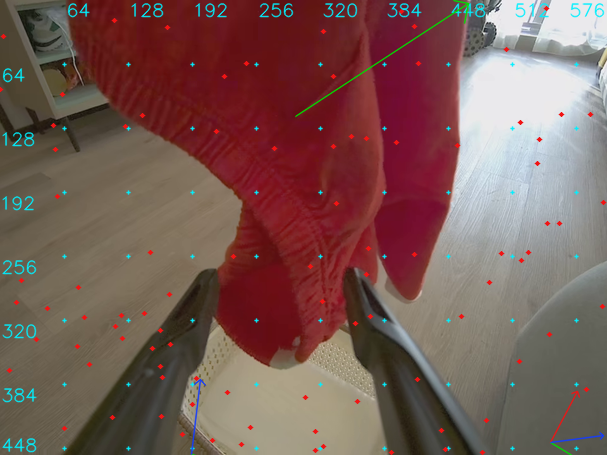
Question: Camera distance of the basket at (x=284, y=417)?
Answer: approx. 17.9 inches

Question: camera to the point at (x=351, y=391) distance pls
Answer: approx. 18.6 inches

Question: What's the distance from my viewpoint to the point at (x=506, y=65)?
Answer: approx. 96.9 inches

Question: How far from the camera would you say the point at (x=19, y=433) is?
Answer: approx. 17.5 inches

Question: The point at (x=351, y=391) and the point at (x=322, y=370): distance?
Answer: approx. 2.0 inches

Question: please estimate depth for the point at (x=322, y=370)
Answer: approx. 19.6 inches

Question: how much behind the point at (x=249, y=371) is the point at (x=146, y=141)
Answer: approx. 30.2 inches

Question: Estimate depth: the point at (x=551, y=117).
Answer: approx. 63.3 inches

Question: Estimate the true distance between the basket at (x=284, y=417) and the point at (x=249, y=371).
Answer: approx. 3.4 inches

